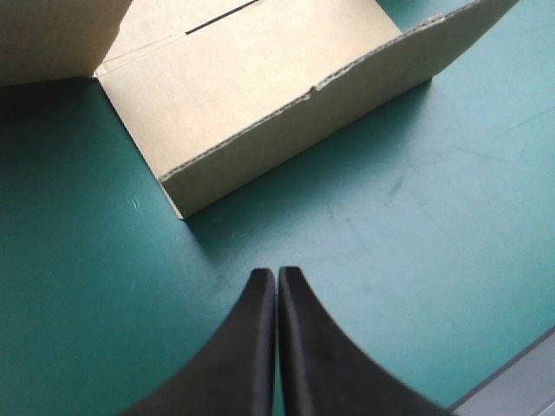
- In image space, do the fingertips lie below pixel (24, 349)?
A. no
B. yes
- A.
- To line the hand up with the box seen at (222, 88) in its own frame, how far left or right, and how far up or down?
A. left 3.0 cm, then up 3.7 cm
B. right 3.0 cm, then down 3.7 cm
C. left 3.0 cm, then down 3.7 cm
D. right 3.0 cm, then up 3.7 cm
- A.
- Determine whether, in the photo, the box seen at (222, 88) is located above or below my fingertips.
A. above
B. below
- A.
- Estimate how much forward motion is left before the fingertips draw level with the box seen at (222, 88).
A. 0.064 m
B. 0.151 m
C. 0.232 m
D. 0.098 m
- B.
